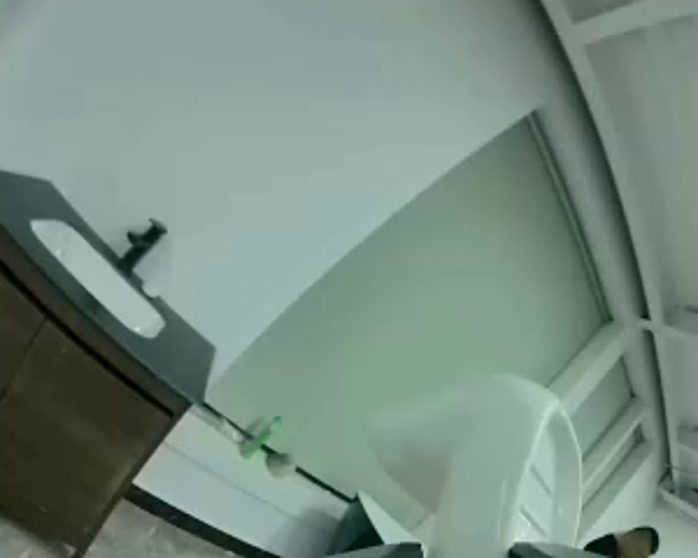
Estimate the camera's range to point (217, 375).
1. 127 cm
2. 85 cm
1

Any idea how far point (208, 322) is from point (631, 84)?
1. 886 cm
2. 103 cm
3. 211 cm
4. 432 cm
3

From this vantage point, how far off is point (375, 468)?
1. 170 cm
2. 38 cm
3. 63 cm
4. 103 cm
1

What is the true 3D distance from point (668, 338) to point (375, 468)?
1. 496 cm
2. 225 cm
3. 151 cm
4. 334 cm
2

For the log: distance between point (282, 84) and point (561, 261)?
1. 101 cm
2. 282 cm
3. 168 cm
4. 60 cm
3

Find the depth of point (668, 338).
1. 505 cm
2. 108 cm
3. 302 cm
4. 180 cm
4

